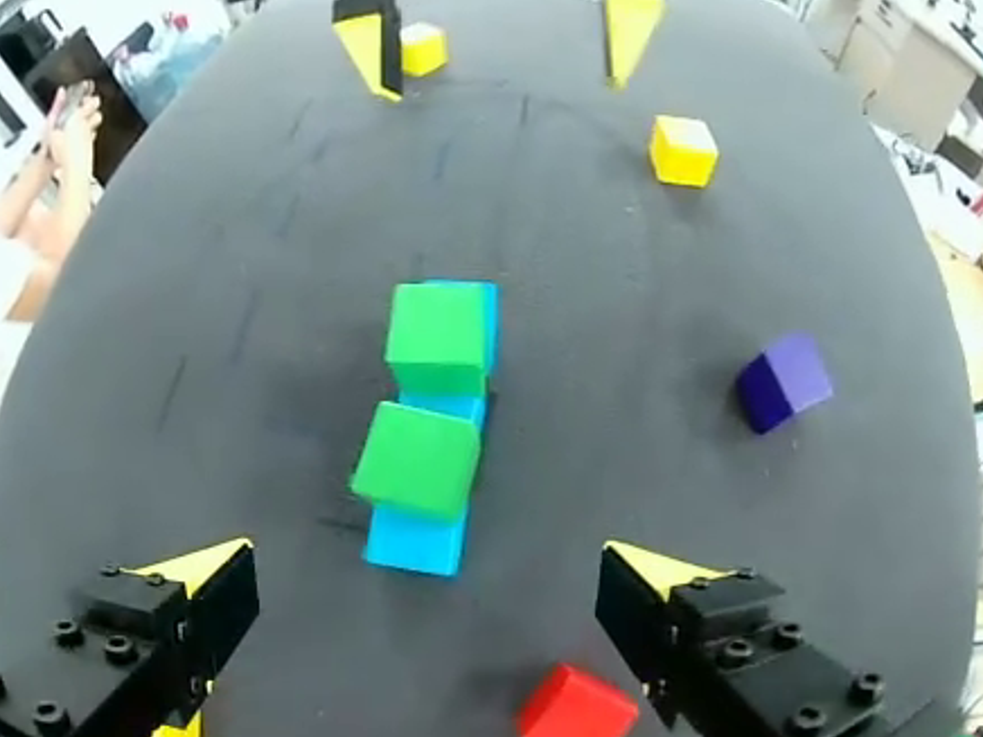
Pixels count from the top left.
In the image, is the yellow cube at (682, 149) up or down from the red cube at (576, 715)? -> Up
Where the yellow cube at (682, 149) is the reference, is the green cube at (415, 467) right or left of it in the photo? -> Left
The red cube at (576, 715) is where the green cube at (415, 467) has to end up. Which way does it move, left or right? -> Right
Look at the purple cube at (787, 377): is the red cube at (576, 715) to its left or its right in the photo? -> Left
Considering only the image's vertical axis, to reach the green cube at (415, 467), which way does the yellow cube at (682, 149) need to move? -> Down
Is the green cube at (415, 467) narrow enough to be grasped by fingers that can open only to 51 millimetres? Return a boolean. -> True
